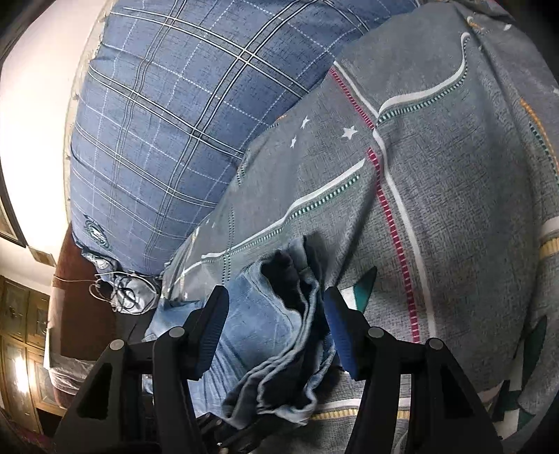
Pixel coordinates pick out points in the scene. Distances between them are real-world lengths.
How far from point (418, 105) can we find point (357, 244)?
0.124m

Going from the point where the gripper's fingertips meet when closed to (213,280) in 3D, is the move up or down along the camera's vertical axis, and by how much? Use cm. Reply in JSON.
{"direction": "down", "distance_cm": 3.6}

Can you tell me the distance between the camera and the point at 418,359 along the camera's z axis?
60 mm

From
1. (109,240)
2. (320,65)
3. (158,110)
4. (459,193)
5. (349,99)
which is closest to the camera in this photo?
(459,193)

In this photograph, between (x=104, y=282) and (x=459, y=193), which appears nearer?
(x=459, y=193)

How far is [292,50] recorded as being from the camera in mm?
214

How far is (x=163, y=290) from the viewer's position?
664 mm

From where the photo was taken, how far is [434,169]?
10.8 centimetres

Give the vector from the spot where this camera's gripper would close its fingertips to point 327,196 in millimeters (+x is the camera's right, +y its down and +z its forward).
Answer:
(44, -70, 52)

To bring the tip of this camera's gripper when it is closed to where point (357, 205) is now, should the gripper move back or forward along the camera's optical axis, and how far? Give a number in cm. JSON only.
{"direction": "forward", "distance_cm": 2.2}

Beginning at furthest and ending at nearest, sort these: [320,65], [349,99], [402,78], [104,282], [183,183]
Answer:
[104,282], [183,183], [320,65], [349,99], [402,78]

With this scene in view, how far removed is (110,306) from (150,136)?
86.7 cm

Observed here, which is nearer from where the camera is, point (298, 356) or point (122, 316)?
point (298, 356)

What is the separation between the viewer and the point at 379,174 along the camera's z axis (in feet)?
0.445

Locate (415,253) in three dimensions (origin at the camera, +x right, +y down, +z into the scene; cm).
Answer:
(8.5, 1.1, 11.0)

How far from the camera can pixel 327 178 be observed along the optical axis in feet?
0.615

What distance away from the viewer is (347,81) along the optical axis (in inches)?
7.15

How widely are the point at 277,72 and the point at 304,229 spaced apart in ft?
0.756

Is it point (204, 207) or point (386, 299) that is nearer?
point (386, 299)

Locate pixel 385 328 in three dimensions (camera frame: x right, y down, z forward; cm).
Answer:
(6.8, 5.7, 11.2)

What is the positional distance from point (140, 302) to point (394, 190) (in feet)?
2.741

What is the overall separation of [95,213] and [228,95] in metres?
0.568

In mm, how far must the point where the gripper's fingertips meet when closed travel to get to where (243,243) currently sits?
159

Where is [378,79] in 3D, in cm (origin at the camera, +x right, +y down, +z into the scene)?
(10.4, -15.8, 15.8)

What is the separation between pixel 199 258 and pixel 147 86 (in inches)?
13.81

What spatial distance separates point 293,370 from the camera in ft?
0.446

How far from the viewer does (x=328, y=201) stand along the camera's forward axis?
0.179 m
